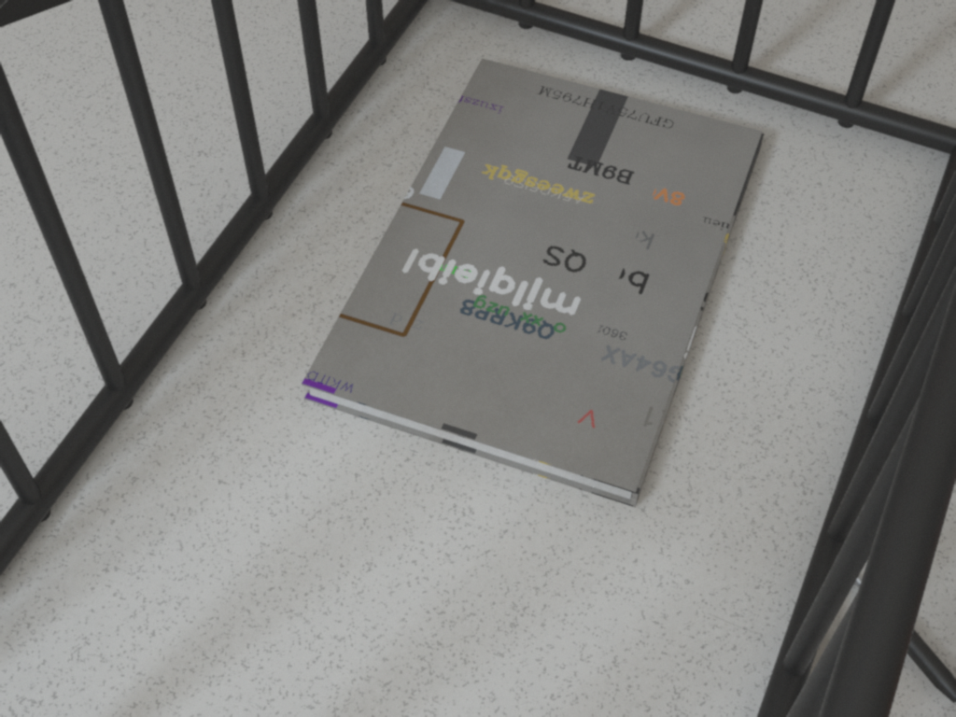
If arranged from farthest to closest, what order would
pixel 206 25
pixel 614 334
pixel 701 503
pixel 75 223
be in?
pixel 206 25 → pixel 75 223 → pixel 614 334 → pixel 701 503

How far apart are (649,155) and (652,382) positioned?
0.368 ft

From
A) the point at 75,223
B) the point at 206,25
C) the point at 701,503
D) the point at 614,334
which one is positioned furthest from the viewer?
the point at 206,25

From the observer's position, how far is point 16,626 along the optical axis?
0.41 metres

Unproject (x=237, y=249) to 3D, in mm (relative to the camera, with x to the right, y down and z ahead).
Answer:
(-93, -42, 494)

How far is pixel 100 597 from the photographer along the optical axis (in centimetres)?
41.9

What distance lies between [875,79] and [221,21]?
0.29m

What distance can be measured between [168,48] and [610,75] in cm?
19.8

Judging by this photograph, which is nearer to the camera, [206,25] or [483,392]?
[483,392]

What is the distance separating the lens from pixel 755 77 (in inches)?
21.51

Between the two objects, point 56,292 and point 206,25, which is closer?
point 56,292

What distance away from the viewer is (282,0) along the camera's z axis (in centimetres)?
59.2

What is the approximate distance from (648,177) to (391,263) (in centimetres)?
11.1

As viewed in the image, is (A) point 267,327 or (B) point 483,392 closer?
(B) point 483,392

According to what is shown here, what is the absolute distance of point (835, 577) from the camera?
0.34 m

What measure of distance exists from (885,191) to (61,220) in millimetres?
326

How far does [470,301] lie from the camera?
47.8 centimetres

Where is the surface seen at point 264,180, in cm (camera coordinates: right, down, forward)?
(-8.3, -6.9, 49.8)

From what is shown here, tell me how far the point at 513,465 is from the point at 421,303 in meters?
0.07

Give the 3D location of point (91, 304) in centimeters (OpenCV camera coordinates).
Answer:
(-12.5, -1.7, 41.4)

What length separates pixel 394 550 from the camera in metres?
0.43

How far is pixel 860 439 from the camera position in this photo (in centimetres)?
44.2

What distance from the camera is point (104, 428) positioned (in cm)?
44.7
